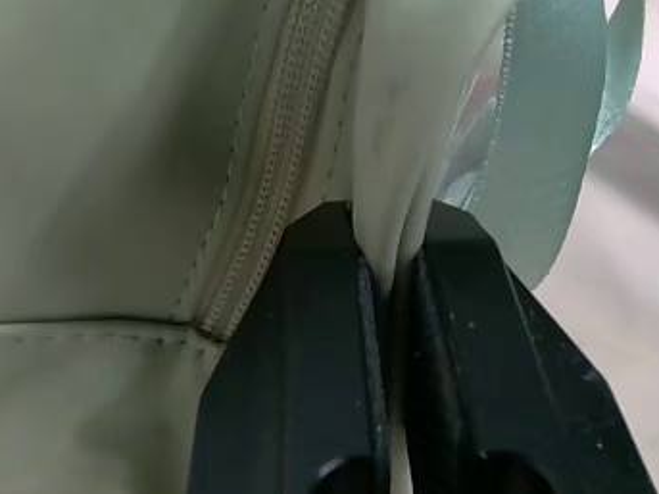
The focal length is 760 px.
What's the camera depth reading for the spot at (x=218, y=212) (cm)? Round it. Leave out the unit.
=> 10
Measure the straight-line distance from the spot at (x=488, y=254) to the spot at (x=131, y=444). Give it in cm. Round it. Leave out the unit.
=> 6
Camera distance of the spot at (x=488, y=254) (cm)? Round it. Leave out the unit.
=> 8
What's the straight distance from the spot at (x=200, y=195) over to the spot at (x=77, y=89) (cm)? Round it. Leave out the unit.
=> 2
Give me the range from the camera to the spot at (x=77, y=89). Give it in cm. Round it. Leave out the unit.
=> 9
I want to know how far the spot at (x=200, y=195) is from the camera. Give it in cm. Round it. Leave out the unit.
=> 10
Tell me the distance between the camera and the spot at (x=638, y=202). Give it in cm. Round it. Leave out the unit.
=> 32
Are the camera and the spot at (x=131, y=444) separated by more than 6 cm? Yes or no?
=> Yes
